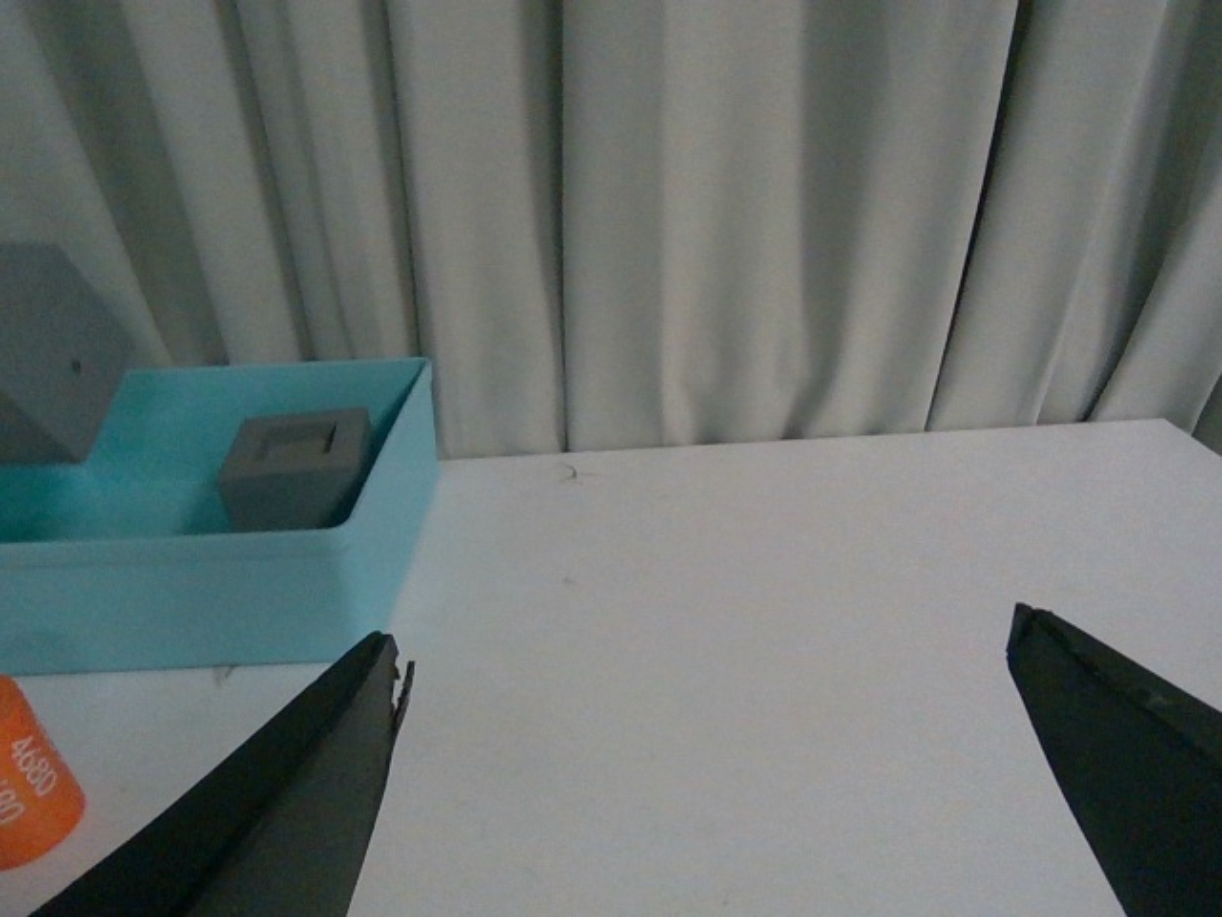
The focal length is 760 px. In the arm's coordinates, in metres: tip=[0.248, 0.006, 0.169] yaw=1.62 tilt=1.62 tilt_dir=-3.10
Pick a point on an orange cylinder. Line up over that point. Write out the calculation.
Orange cylinder: pixel (41, 791)
Spot straight below the gripper: below the picture
Error right in the picture ≈ -0.279 m
Error up in the picture ≈ 0.162 m
Picture right, in the arm's axes = (cos(yaw), sin(yaw)) = (cos(1.62), sin(1.62)) = (-0.049, 0.999)
Picture up, in the arm's axes = (-sin(yaw), cos(yaw)) = (-0.999, -0.049)
Move = error right · picture right + error up · picture up = -0.279 · (-0.049, 0.999) + 0.162 · (-0.999, -0.049) = (-0.148, -0.287) m
Goal = tip + move = (0.248, 0.006) + (-0.148, -0.287) = (0.100, -0.281) m
Length of the move = √((-0.148)² + (-0.287)²) = 0.323 m
Lined up already (within 0.02 m)? 0.323 ≥ 0.02, so no
